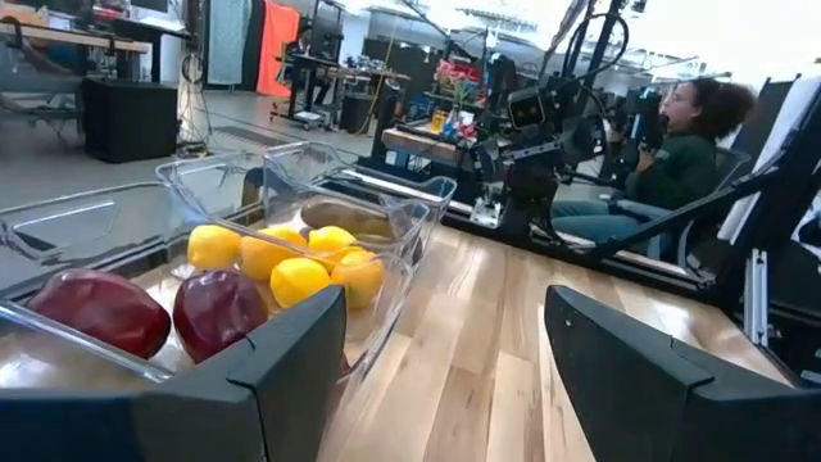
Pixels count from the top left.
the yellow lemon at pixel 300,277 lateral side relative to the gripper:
left
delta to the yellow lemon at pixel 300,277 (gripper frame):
left by 118 mm, down by 117 mm, forward by 259 mm
